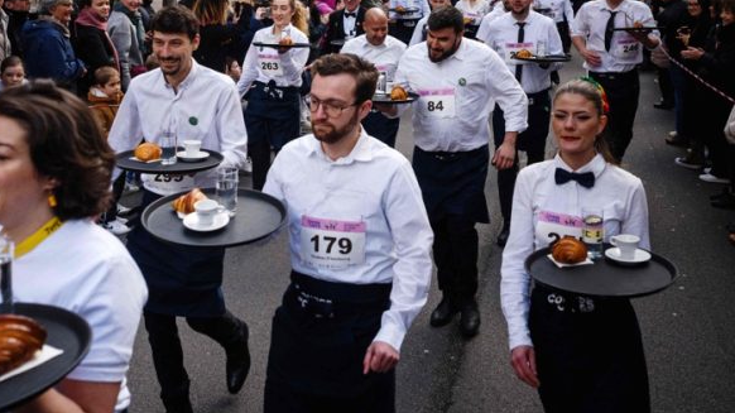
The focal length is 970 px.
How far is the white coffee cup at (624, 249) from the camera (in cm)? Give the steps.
Opposite edges: (625, 233), (625, 261)
Real span ≈ 9.7 cm
Apparent span = 261 - 233 = 28 px
Depth = focal length × real span / apparent span = 970 × 9.7 / 28 = 336.0 cm
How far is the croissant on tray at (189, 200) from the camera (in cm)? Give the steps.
Opposite edges: (174, 210), (204, 194)
Real span ≈ 13.2 cm
Apparent span = √((204 - 174)² + (210 - 194)²) = 34 px
Depth = focal length × real span / apparent span = 970 × 13.2 / 34 = 376.6 cm
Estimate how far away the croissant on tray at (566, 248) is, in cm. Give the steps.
Opposite edges: (549, 250), (587, 250)
Real span ≈ 13.0 cm
Apparent span = 587 - 549 = 38 px
Depth = focal length × real span / apparent span = 970 × 13.0 / 38 = 331.8 cm
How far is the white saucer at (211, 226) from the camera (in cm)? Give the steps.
Opposite edges: (182, 224), (230, 219)
Real span ≈ 17.7 cm
Apparent span = √((230 - 182)² + (224 - 219)²) = 48 px
Depth = focal length × real span / apparent span = 970 × 17.7 / 48 = 357.7 cm
